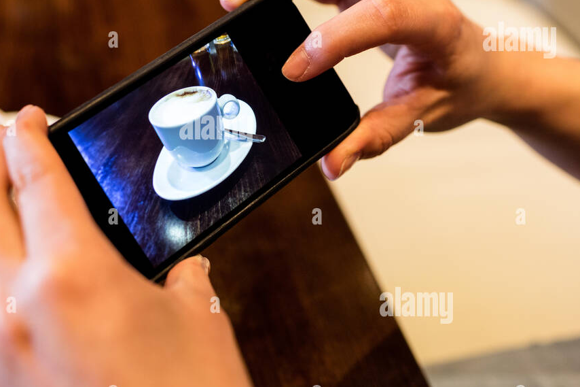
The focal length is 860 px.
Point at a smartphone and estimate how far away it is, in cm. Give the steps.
Position in the image: (203, 135)
Edges: (92, 212), (309, 32)
Apparent span = sqrt((309 - 92)^2 + (212 - 32)^2) = 282 px
Physical span: about 12.6 cm
Depth = focal length * physical span / apparent span = 860 * 12.6 / 282 = 38.4 cm
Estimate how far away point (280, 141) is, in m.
0.398
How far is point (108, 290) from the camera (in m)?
0.287
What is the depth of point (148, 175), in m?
0.379
